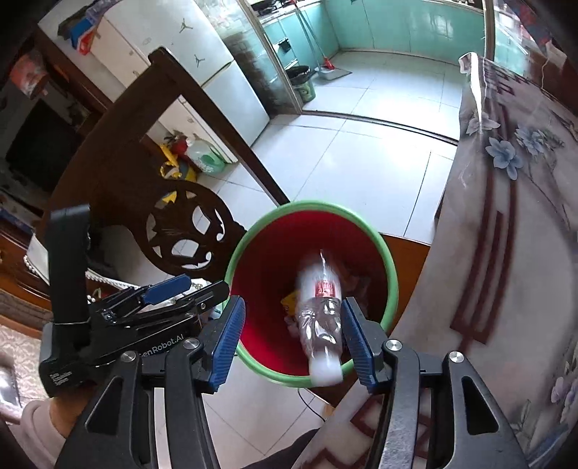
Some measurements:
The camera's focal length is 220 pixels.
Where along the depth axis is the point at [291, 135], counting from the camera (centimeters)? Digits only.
140.4

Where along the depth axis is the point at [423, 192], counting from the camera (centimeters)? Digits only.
91.7

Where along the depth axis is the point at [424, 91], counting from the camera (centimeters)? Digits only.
116.4

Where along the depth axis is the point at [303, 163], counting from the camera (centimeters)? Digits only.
125.4

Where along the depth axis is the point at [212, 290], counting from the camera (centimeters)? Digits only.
17.4

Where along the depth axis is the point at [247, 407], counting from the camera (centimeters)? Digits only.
81.4

